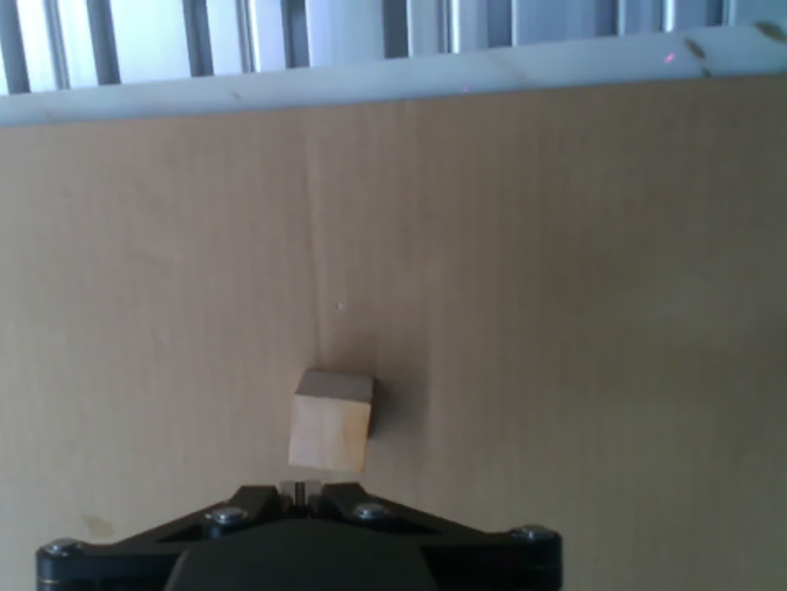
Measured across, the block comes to 3 cm.
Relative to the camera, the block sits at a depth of 29 cm.
